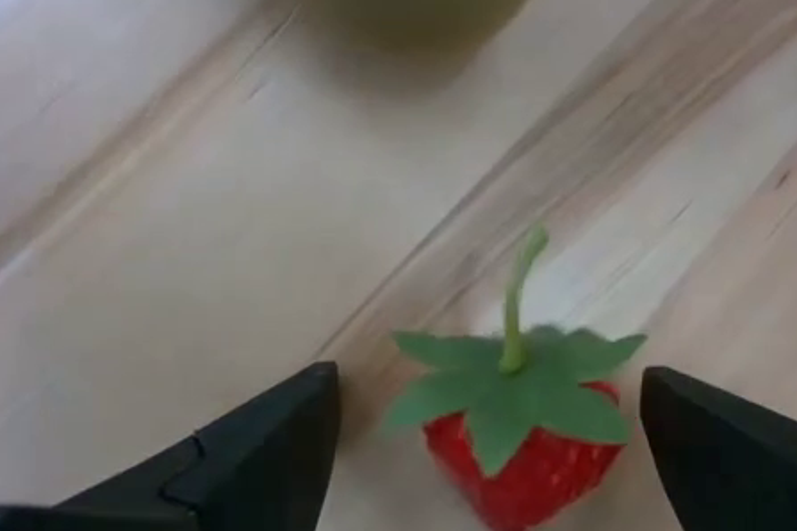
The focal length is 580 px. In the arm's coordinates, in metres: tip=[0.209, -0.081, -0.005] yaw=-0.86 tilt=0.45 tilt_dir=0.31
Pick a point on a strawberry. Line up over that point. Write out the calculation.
Strawberry: at (512, 403)
Spot straight below the gripper: (493, 388)
Offset right in the picture ~ -0.003 m
Offset up in the picture ~ 0.000 m
Picture right, in the arm's axes = (cos(yaw), sin(yaw)) = (cos(-0.86), sin(-0.86)) = (0.652, -0.758)
Picture up, in the arm's axes = (-sin(yaw), cos(yaw)) = (0.758, 0.652)
Move = offset right * picture right + offset up * picture up = -0.003 * (0.652, -0.758) + 0.000 * (0.758, 0.652) = (-0.002, 0.002) m
Target = tip + move = (0.209, -0.081) + (-0.002, 0.002) = (0.207, -0.079) m
Length of the move = sqrt((-0.002)**2 + 0.002**2) = 0.003 m
Lined up before moving (within 0.02 m)? 0.003 < 0.02, so yes
